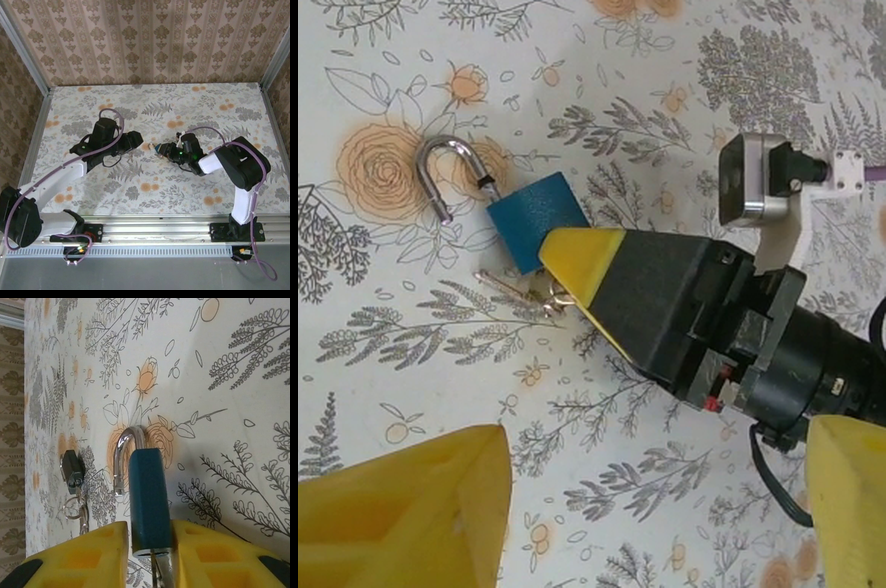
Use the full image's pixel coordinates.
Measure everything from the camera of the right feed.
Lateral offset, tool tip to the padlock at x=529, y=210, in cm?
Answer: 5.4 left
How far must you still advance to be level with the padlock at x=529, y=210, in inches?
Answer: 6.6
